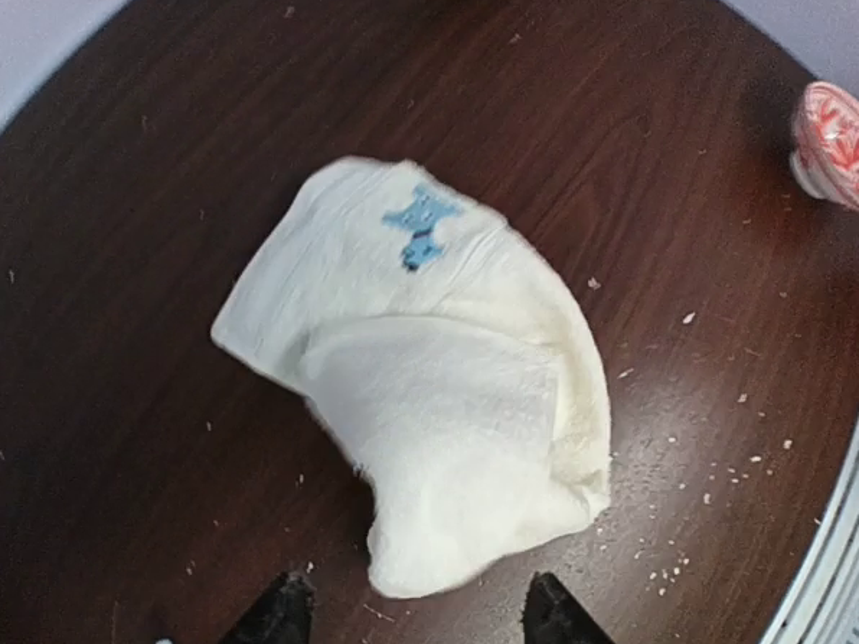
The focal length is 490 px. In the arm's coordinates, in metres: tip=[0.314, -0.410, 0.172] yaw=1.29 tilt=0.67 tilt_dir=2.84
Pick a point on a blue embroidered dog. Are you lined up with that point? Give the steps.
Blue embroidered dog: pixel (418, 218)
Spot straight below the gripper: (409, 536)
Gap right in the picture ≈ 0.004 m
Gap up in the picture ≈ 0.151 m
Picture right, in the arm's axes = (cos(yaw), sin(yaw)) = (cos(1.29), sin(1.29)) = (0.277, 0.961)
Picture up, in the arm's axes = (-sin(yaw), cos(yaw)) = (-0.961, 0.277)
Move = gap right × picture right + gap up × picture up = 0.004 × (0.277, 0.961) + 0.151 × (-0.961, 0.277) = (-0.144, 0.046) m
Target = tip + move = (0.314, -0.410) + (-0.144, 0.046) = (0.170, -0.364) m
Length of the move = √((-0.144)² + 0.046²) = 0.151 m
Lined up (within 0.02 m)? 0.151 ≥ 0.02, so no
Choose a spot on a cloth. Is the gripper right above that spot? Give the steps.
Cloth: pixel (392, 303)
Spot straight below the gripper: (409, 536)
Gap right in the picture ≈ -0.009 m
Gap up in the picture ≈ 0.109 m
Picture right, in the arm's axes = (cos(yaw), sin(yaw)) = (cos(1.29), sin(1.29)) = (0.277, 0.961)
Picture up, in the arm's axes = (-sin(yaw), cos(yaw)) = (-0.961, 0.277)
Move = gap right × picture right + gap up × picture up = -0.009 × (0.277, 0.961) + 0.109 × (-0.961, 0.277) = (-0.107, 0.022) m
Target = tip + move = (0.314, -0.410) + (-0.107, 0.022) = (0.207, -0.388) m
Length of the move = √((-0.107)² + 0.022²) = 0.109 m
Lined up (within 0.02 m)? 0.109 ≥ 0.02, so no
